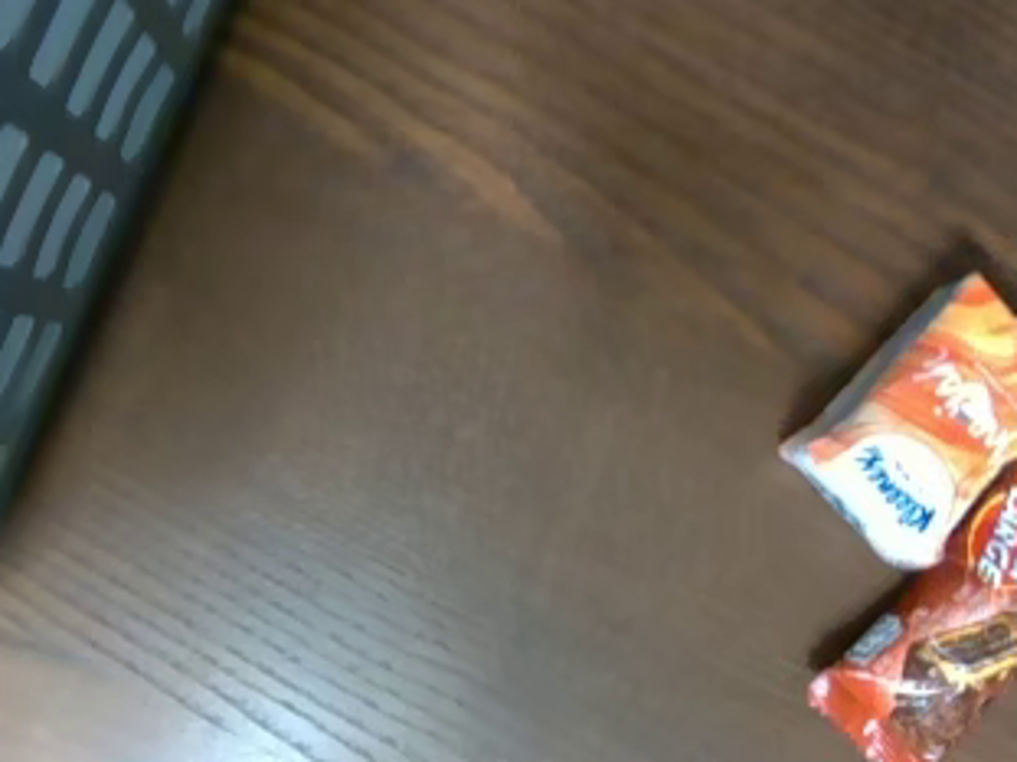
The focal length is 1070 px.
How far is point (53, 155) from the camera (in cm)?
23.0
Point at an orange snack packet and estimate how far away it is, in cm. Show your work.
Location: (963, 394)
Edges: (873, 360), (994, 480)
Size in the image = sqrt((994 - 873)^2 + (480 - 360)^2) = 170 px
Physical size: about 4.8 cm
Distance = focal length * physical size / size in the image = 1070 * 4.8 / 170 = 30.2 cm
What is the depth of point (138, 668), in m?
0.338
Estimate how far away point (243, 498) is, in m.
0.334
